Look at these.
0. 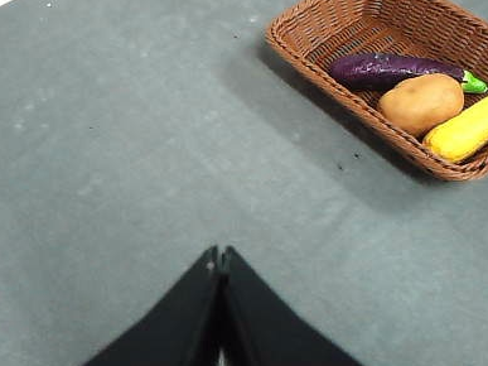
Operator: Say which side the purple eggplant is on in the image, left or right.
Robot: Right.
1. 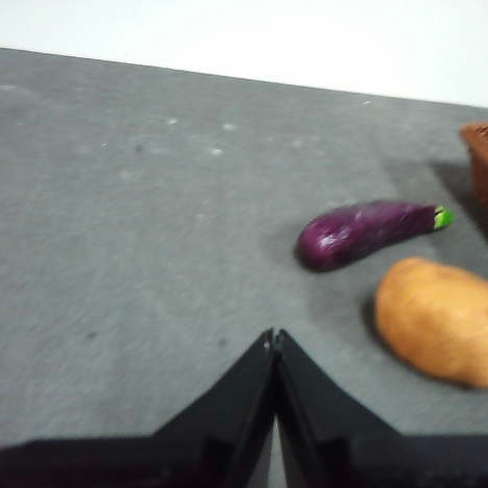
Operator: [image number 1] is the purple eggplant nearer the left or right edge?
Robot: Right.
